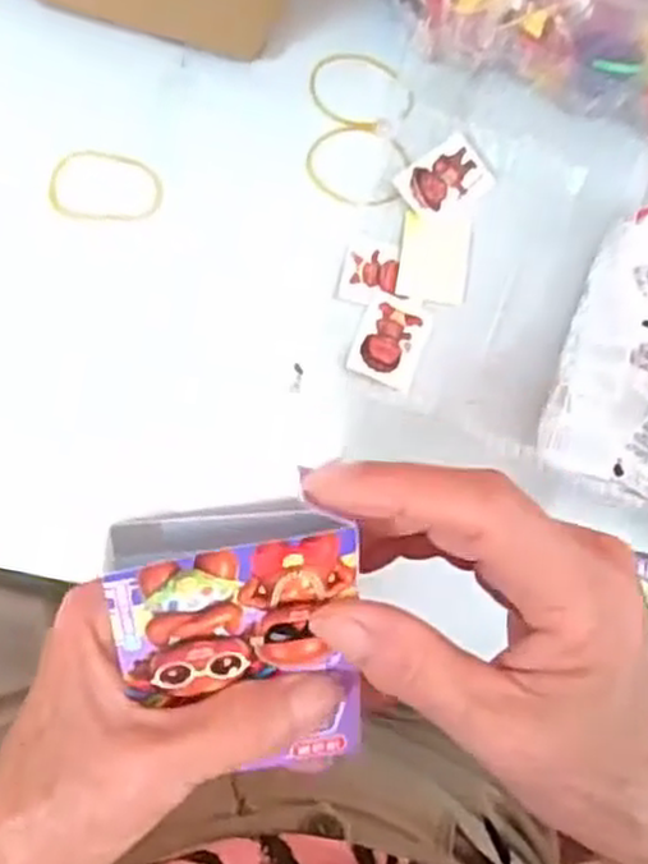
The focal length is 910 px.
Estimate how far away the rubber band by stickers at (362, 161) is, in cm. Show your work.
Edges: (303, 160), (408, 160)
Physical size ≈ 4.8 cm
Size in the image = 408 - 303 = 105 px
Distance = focal length × physical size / size in the image = 910 × 4.8 / 105 = 41.6 cm
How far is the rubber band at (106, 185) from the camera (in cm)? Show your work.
Edges: (48, 180), (165, 191)
Physical size ≈ 5.3 cm
Size in the image = √((165 - 48)² + (191 - 180)²) = 118 px
Distance = focal length × physical size / size in the image = 910 × 5.3 / 118 = 40.9 cm
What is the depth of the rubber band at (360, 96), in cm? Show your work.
Edges: (308, 92), (412, 92)
Physical size ≈ 4.8 cm
Size in the image = 412 - 308 = 104 px
Distance = focal length × physical size / size in the image = 910 × 4.8 / 104 = 42.0 cm
